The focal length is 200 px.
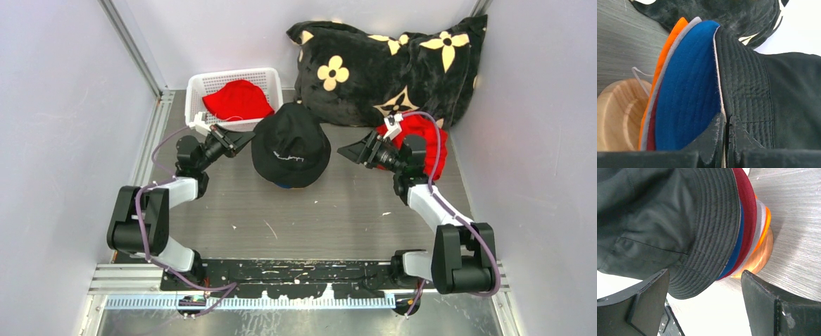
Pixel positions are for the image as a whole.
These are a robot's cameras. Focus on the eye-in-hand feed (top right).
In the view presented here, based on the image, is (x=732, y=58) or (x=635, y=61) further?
(x=635, y=61)

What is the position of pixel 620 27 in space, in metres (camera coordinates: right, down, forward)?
(-0.143, -0.092, 0.342)

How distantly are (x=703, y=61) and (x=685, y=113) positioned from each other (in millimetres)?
50

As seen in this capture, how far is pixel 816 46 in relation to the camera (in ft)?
2.60

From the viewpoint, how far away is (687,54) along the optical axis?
19.0 centimetres

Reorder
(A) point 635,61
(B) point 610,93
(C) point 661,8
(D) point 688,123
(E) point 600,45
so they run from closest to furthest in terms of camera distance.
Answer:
(D) point 688,123
(B) point 610,93
(E) point 600,45
(A) point 635,61
(C) point 661,8

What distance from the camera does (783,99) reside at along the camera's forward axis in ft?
0.63

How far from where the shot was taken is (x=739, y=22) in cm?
48.8

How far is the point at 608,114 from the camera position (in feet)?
0.85

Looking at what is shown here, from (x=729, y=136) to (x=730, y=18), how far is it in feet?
1.30

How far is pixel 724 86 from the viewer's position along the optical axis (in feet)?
0.52

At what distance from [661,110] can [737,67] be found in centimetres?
7.7

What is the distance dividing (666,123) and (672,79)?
3.9cm

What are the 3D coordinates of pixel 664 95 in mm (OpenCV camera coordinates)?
(-39, 10, 182)

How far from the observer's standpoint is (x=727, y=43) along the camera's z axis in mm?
188

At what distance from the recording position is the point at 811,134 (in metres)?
0.18

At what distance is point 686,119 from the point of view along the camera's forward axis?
172 millimetres

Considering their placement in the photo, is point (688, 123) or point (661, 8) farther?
point (661, 8)

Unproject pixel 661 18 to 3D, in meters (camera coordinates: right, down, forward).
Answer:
(-0.097, -0.136, 0.433)

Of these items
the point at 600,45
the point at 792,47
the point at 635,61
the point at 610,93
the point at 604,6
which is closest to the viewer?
the point at 610,93

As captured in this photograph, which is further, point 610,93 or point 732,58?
point 610,93

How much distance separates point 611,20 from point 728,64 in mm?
239

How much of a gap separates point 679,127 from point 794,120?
0.359 ft
